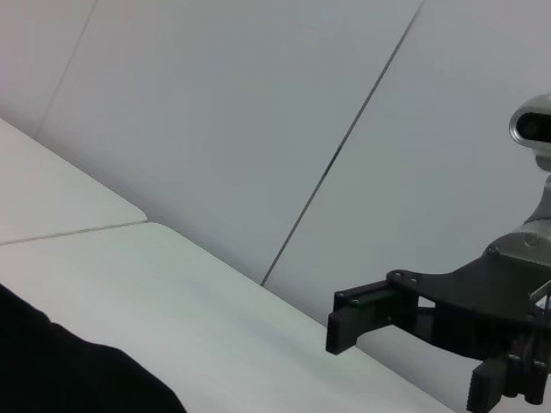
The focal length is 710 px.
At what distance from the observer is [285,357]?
2.347 feet

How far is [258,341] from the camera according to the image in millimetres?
718

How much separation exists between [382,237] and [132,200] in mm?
329

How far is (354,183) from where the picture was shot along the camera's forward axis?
0.86m

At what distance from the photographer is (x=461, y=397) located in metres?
0.85

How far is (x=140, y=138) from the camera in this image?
3.026 ft

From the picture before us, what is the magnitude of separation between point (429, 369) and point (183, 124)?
42.7 centimetres

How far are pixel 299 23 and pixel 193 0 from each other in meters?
0.14

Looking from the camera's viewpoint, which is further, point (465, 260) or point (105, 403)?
point (465, 260)

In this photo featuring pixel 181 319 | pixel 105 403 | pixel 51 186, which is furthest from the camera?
pixel 51 186

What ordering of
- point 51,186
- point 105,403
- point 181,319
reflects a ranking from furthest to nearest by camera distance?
point 51,186, point 181,319, point 105,403

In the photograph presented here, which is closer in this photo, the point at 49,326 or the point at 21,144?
the point at 49,326

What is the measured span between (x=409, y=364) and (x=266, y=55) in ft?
1.35

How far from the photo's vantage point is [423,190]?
0.84 meters

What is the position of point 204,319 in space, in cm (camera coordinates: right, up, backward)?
(-7.0, -11.2, -69.7)

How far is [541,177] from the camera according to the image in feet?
2.65

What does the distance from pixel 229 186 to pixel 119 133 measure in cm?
16.5

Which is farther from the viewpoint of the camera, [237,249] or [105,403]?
[237,249]

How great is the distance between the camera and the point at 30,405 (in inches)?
16.59

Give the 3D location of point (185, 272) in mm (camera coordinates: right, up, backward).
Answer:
(-101, -74, -788)

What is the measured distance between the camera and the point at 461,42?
2.677 ft

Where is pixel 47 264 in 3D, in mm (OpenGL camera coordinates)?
(-204, -52, -627)

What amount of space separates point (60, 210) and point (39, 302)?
21.9cm
